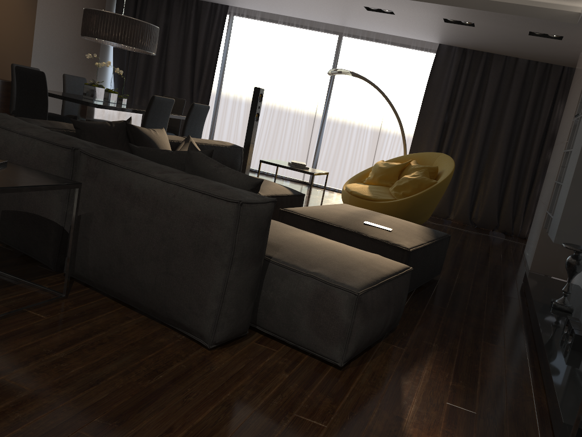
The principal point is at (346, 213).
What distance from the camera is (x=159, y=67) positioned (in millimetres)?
8419

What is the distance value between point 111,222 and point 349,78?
242 inches

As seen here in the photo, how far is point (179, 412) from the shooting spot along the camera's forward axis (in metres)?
1.71

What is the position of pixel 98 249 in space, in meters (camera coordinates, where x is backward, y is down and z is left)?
(-2.39, 0.17, 1.18)

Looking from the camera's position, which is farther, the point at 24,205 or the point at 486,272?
the point at 486,272

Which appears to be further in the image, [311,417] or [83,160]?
[83,160]

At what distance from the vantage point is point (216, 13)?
8047 millimetres

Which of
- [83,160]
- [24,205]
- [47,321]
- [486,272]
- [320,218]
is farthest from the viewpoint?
[486,272]

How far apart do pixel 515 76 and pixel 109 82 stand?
675 cm

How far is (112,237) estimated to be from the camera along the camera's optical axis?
233cm

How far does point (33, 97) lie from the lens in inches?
192

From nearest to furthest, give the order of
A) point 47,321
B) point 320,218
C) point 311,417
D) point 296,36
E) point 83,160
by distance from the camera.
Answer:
point 311,417
point 47,321
point 83,160
point 320,218
point 296,36

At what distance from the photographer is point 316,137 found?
325 inches

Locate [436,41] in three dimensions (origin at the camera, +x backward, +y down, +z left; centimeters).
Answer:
(-705, -243, -128)

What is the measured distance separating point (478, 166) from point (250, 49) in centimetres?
414

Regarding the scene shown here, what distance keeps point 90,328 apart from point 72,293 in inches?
15.3

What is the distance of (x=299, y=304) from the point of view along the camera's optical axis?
2.28 meters

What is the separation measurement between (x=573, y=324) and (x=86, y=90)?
210 inches

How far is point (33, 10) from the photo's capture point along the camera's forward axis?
6988 millimetres

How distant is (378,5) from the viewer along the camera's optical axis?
5.79 metres

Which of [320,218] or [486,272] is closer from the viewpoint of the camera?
[320,218]

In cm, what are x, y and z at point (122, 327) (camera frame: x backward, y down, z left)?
(-221, 50, 99)

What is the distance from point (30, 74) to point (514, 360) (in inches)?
195
